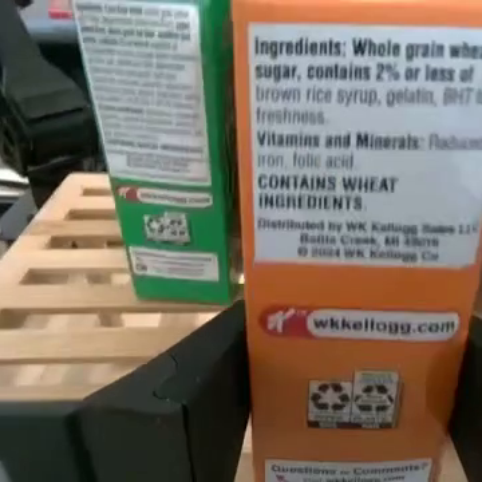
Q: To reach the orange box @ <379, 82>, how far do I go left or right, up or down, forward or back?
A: 0.1cm to the right; 5.5cm up; 3.0cm back
